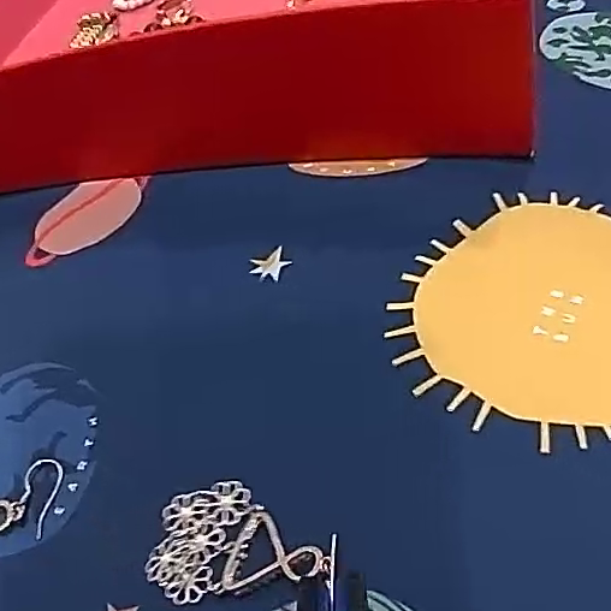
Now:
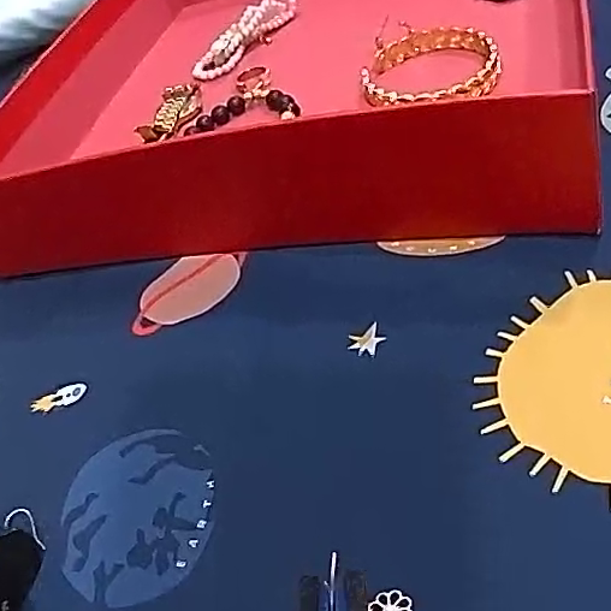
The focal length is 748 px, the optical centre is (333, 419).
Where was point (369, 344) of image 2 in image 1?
[273, 269]
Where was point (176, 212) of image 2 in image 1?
[77, 132]
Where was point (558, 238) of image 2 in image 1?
[487, 161]
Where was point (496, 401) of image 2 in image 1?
[410, 329]
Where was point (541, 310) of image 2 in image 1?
[465, 234]
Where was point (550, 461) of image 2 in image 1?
[470, 395]
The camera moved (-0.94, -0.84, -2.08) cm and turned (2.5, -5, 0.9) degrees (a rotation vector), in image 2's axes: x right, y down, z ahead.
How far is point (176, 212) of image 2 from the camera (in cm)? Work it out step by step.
Same point in image 1: (77, 132)
Lens distortion: too large to triangulate
Estimated depth ≈ 23.4 cm
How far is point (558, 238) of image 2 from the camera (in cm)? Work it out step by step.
Same point in image 1: (487, 161)
Lens distortion: too large to triangulate
Estimated depth ≈ 20.8 cm
